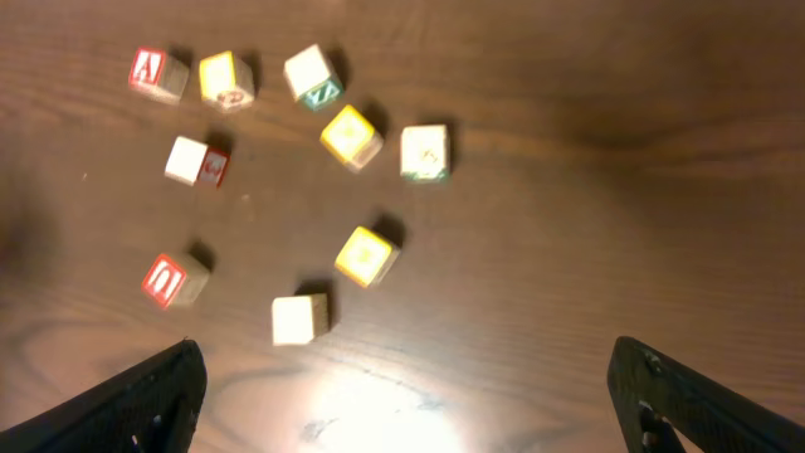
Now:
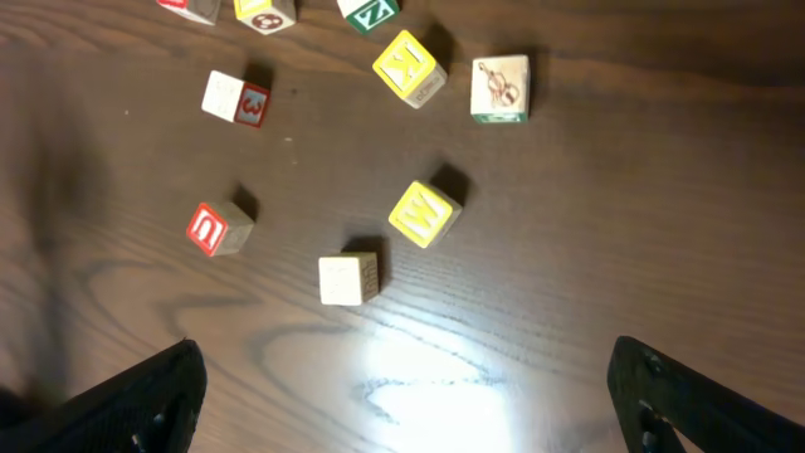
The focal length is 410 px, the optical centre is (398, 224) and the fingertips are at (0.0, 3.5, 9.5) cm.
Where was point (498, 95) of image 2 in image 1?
[424, 155]
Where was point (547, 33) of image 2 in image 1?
[461, 110]
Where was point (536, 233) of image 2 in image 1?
[463, 270]
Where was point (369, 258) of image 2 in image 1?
[320, 298]
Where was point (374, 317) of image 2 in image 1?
[324, 354]
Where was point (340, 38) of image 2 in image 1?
[292, 112]
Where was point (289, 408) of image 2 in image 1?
out of view
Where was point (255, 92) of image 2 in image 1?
[218, 155]
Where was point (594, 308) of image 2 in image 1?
[515, 331]
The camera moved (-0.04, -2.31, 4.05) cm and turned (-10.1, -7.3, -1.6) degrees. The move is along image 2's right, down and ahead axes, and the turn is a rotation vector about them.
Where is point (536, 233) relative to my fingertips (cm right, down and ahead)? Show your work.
In image 1: (463, 270)
Lens distortion: small
With the camera's turn undone = (463, 270) rotated by (10.1, 7.3, 1.6) degrees = (517, 200)
Shift in y = 200 - 233 = -33 px
Pixels from centre = 200 - 224 = -24 px
Depth = (focal length * move down - pixels from centre * move ahead) / shift = (410 * (-2.31) - (-24) * 4.05) / (-33) = (-947.1 - (-97.2)) / (-33) = -849.9 / (-33) = 25.8 cm
Right of the camera = (x - centre x) * depth / focal length = (536 - 398) * 25.8 / 410 = 8.7 cm
Down from the camera = (y - centre y) * depth / focal length = (233 - 224) * 25.8 / 410 = 0.6 cm
Offset = (right, down, depth) - fingertips = (8.7, 0.6, 25.8) - (0.0, 3.5, 9.5) = (8.7, -2.9, 16.3) cm
If I closed now, would that point be between the fingertips? no
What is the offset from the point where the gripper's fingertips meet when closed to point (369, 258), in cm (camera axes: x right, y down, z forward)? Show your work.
In image 1: (320, 298)
Lens distortion: small
With the camera's turn undone = (320, 298) rotated by (10.1, 7.3, 1.6) degrees = (373, 223)
Shift in y = 223 - 258 = -35 px
Pixels from centre = 223 - 224 = -1 px
Depth = (focal length * move down - pixels from centre * move ahead) / shift = (410 * (-2.31) - (-1) * 4.05) / (-35) = (-947.1 - (-4.05)) / (-35) = -943.05 / (-35) = 26.9 cm
Right of the camera = (x - centre x) * depth / focal length = (369 - 398) * 26.9 / 410 = -1.9 cm
Down from the camera = (y - centre y) * depth / focal length = (258 - 224) * 26.9 / 410 = 2.2 cm
Offset = (right, down, depth) - fingertips = (-1.9, 2.2, 26.9) - (0.0, 3.5, 9.5) = (-1.9, -1.3, 17.4) cm
If I closed now, would that point be between the fingertips? no
